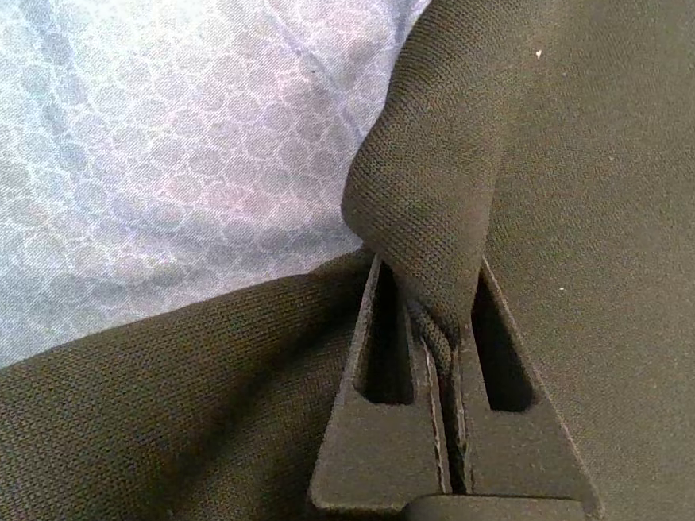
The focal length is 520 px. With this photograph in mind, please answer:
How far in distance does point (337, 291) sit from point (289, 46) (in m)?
0.059

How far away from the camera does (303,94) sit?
12.3cm

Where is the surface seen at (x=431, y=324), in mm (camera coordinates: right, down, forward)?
(16, 12, 94)

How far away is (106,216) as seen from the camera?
4.54 inches

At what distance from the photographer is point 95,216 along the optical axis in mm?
115

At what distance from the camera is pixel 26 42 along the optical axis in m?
0.112

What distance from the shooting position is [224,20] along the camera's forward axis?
0.390 feet

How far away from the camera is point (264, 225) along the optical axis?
4.80 inches

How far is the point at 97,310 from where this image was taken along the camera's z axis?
116 millimetres

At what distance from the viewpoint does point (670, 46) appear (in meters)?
0.153

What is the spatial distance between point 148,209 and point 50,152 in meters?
0.023

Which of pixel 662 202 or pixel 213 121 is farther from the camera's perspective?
pixel 662 202

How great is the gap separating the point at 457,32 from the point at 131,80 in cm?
7.2

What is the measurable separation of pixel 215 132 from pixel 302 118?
0.066 ft

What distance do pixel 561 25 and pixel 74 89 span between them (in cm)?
12.6

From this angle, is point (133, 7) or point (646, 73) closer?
point (133, 7)

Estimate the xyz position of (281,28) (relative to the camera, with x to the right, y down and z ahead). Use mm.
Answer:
(-15, -54, 122)

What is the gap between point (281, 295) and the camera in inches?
4.44

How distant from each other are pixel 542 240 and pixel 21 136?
13.0 centimetres

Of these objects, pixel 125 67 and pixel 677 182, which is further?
pixel 677 182

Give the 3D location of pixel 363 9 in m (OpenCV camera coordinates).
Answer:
(0.004, -0.061, 0.125)
